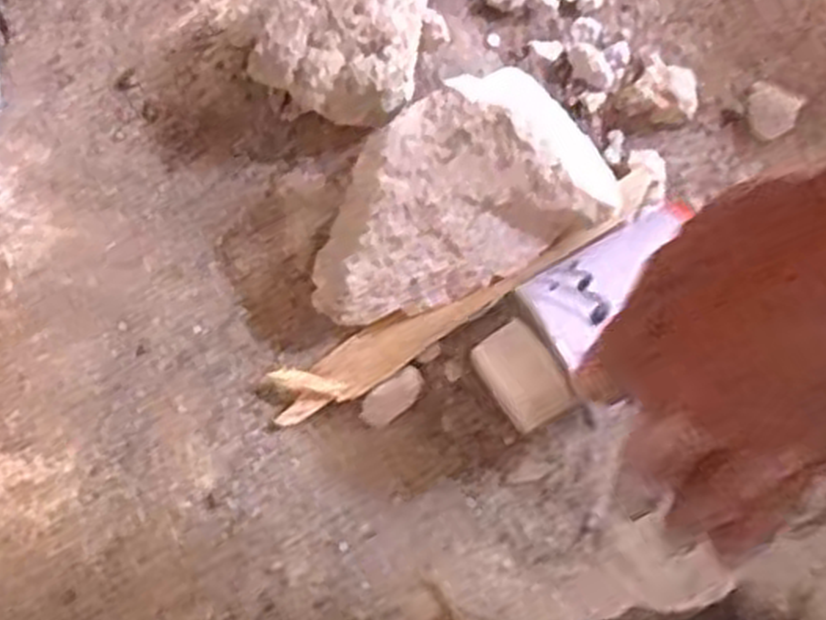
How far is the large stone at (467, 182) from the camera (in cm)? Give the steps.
Endpoints: (311, 300), (591, 140)
Real size ≈ 13.9 cm
Size in pixels = √((591 − 311)² + (300 − 140)²) = 322 px
Focal length ≈ 1000 px
Distance = focal length × real size / size in pixels = 1000 × 13.9 / 322 = 43.2 cm
